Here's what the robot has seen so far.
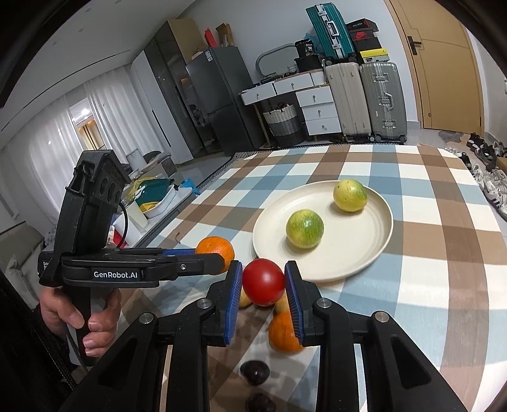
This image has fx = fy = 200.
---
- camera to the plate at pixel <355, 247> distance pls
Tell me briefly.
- About 22.6 centimetres.
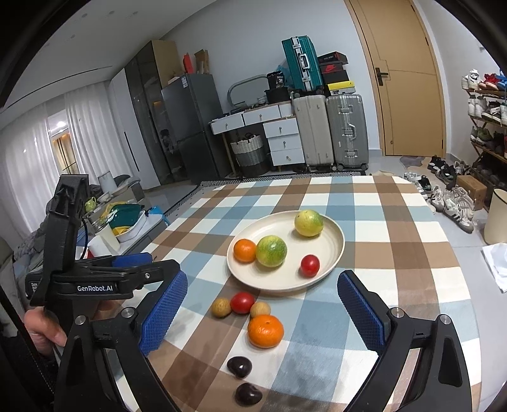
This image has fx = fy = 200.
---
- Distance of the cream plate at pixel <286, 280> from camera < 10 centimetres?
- no
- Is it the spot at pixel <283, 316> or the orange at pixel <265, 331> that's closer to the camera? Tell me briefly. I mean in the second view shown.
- The orange at pixel <265, 331>, by the look of it.
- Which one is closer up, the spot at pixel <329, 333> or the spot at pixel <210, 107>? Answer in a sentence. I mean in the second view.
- It's the spot at pixel <329, 333>.
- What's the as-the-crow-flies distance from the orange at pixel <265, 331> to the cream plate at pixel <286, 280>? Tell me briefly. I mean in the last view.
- approx 10.2 centimetres
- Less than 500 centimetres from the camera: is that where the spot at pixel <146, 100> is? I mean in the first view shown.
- yes
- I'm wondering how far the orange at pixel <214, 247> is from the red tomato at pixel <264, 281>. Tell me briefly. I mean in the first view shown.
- About 8.5 centimetres.
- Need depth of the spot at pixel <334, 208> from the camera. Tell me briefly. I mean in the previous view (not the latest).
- 29.8 centimetres, roughly.
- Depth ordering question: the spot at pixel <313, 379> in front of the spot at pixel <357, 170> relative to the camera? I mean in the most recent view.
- yes
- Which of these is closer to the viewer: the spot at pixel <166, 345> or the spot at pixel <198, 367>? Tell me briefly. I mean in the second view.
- Closer: the spot at pixel <198, 367>
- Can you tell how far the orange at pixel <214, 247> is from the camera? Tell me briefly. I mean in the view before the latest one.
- About 18.6 centimetres.
